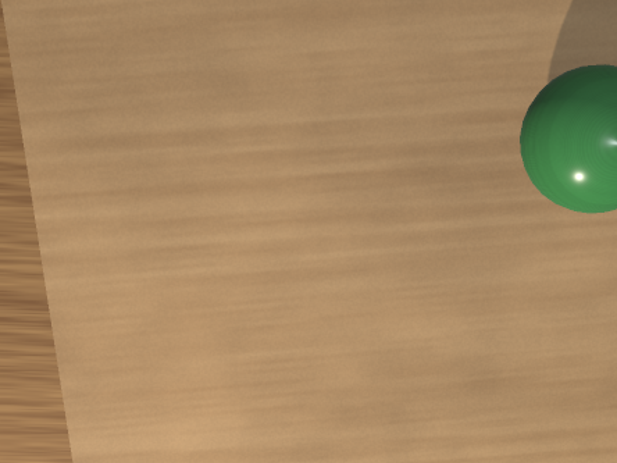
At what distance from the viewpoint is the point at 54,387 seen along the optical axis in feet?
0.839

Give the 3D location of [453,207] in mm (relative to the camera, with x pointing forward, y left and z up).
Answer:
(249, -43, 7)

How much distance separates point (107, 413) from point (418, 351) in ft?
0.321

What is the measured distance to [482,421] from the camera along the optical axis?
0.855ft

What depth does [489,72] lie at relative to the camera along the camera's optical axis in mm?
243

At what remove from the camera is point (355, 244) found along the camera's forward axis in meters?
0.250

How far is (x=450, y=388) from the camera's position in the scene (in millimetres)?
259

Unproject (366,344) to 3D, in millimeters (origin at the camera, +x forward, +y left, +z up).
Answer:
(256, -18, -35)

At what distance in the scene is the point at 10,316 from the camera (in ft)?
0.826

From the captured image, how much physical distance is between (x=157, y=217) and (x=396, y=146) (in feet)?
0.239

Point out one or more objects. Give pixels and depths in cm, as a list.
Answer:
- ball [596,138]: 20.8 cm

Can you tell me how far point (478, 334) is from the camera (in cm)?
25.6

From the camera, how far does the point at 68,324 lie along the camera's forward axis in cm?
25.2
